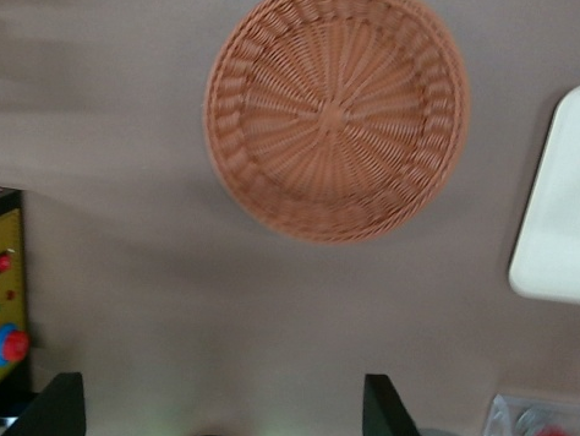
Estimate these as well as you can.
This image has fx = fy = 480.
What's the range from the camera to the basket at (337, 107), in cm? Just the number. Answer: 57.6
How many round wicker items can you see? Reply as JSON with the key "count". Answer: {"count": 1}
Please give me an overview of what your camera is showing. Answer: A round, reddish-brown woven basket sits on a plain greyish surface, with part of a white, round-cornered object at the right edge. At the left edge is part of a yellow and black object with red and blue parts, and something clear is partly visible in the bottom right corner. Two dark gripper fingers show along the bottom.
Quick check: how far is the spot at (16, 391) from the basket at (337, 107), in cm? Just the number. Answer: 62.1
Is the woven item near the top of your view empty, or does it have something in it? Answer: It's empty.
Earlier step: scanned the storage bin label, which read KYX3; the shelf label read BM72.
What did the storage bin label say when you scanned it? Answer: It said KYX3.
